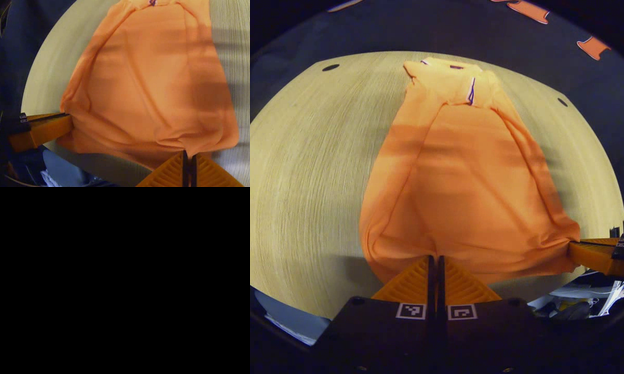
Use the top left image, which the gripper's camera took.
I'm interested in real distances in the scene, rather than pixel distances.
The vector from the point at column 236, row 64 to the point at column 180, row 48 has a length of 87 mm.
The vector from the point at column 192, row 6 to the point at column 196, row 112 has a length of 230 mm.
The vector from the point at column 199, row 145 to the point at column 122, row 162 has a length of 128 mm.
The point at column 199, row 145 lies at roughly 135 mm from the camera.
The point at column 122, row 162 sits 208 mm from the camera.
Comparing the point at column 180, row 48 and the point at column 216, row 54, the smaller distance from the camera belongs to the point at column 216, row 54.
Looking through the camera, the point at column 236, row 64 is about 150 mm away.
